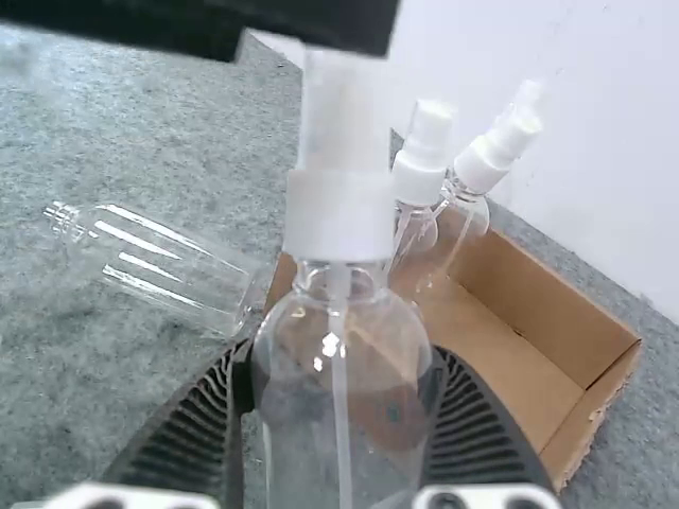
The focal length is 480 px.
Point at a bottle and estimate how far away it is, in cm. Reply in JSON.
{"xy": [175, 270], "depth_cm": 29.3}
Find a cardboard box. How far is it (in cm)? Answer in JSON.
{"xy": [555, 357], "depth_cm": 33.7}
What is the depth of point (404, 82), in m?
0.53
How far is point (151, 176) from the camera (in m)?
0.35
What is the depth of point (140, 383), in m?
0.23
